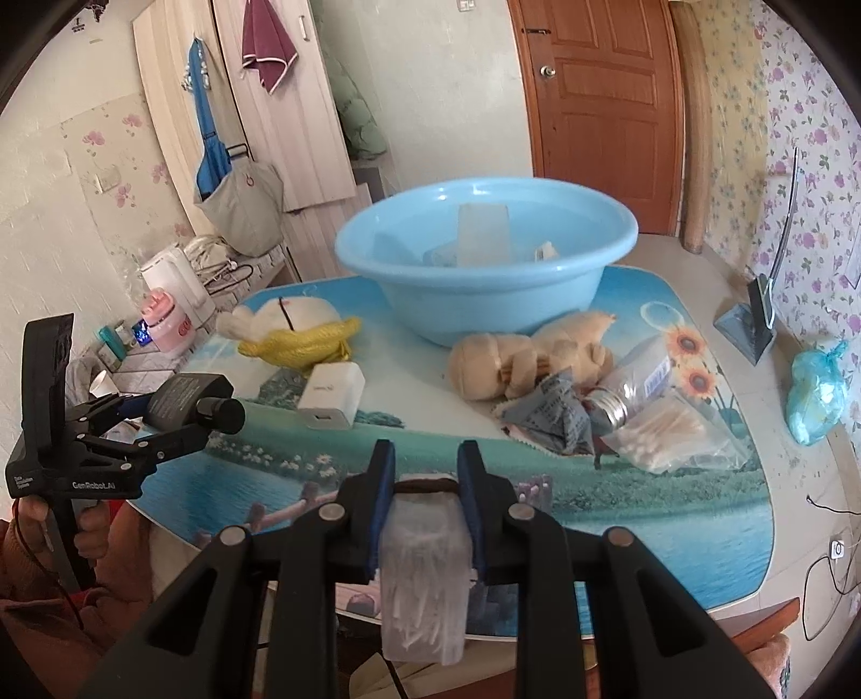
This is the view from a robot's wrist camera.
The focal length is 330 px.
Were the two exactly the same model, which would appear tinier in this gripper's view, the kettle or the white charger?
the kettle

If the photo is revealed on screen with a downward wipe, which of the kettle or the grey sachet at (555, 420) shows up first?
the kettle

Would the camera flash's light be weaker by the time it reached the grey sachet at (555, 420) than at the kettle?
no

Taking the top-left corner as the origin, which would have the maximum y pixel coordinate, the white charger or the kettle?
the white charger

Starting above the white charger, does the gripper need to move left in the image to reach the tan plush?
no

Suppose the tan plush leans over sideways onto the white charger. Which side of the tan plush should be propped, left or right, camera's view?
left

